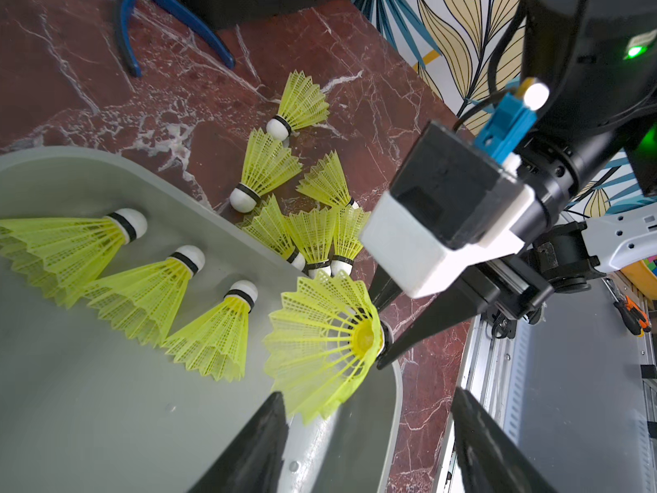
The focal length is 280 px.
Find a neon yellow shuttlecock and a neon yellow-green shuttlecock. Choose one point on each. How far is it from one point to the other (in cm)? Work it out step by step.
Neon yellow shuttlecock: at (62, 250), depth ≈ 18.6 cm
Neon yellow-green shuttlecock: at (218, 324), depth ≈ 22.8 cm
Offset across the image ≈ 10.1 cm
Depth offset = 22.8 - 18.6 = 4.2 cm
Straight-line distance = √(offset across the image² + depth offset²) = √(10.1² + 4.2²) = 10.9 cm
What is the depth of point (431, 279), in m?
0.086
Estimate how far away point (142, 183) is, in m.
0.218
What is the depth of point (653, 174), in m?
0.157
